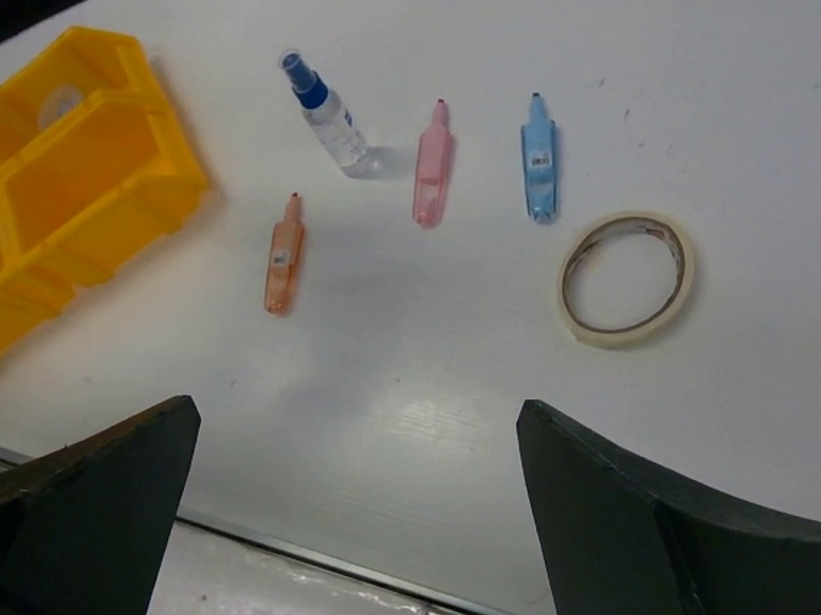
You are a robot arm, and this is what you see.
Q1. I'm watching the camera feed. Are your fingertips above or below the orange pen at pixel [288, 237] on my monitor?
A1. The fingertips appear below the orange pen at pixel [288, 237] in the image.

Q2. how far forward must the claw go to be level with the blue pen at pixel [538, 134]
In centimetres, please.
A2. To be level with the blue pen at pixel [538, 134], the gripper must still advance 31.7 centimetres.

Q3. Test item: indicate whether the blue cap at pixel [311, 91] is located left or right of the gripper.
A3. Relative to my fingers, the blue cap at pixel [311, 91] is on my left.

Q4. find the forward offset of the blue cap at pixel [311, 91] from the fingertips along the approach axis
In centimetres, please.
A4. Along where the gripper points, the separation between its tips and the blue cap at pixel [311, 91] is 31.2 centimetres.

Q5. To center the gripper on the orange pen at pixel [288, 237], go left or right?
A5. To reach the orange pen at pixel [288, 237], the hand has to go left.

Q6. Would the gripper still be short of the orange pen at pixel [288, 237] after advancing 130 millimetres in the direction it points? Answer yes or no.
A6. yes

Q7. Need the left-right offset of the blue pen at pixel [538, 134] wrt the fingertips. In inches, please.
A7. The off-center distance of the blue pen at pixel [538, 134] from the gripper centerline is 5.0 inches to the right.

